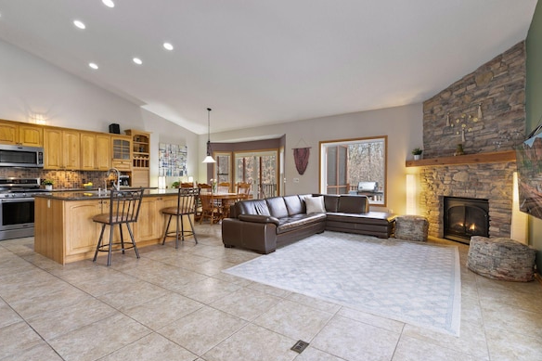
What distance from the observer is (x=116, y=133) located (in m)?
7.41

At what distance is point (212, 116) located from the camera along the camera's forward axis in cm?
829

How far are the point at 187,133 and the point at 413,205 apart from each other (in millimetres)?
7362

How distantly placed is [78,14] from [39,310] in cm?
456

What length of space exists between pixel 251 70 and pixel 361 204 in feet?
12.2

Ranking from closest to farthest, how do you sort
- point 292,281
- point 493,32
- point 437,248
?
1. point 292,281
2. point 493,32
3. point 437,248

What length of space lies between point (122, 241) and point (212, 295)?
7.03 feet

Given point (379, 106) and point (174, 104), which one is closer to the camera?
point (379, 106)

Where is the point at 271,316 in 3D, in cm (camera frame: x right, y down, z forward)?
(0, 117, 238)

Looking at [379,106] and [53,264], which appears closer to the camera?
[53,264]

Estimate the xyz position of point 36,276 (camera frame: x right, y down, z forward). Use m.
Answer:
(-2.82, 1.15, 3.33)

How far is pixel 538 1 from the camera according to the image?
3311 millimetres

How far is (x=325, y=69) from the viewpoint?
16.8 feet

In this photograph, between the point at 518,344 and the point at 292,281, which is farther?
the point at 292,281

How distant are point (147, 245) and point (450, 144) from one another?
6.05 metres

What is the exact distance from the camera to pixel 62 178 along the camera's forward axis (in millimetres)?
6697

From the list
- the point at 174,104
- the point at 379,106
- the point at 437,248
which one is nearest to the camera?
the point at 437,248

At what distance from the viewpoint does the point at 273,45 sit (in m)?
4.55

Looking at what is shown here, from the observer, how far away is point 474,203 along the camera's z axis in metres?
5.15

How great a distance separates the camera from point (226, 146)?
402 inches

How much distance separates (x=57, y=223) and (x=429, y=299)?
4740 millimetres

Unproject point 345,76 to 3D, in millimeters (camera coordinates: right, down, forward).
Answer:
(1416, -1970, 5319)

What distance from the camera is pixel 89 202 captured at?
4022 mm
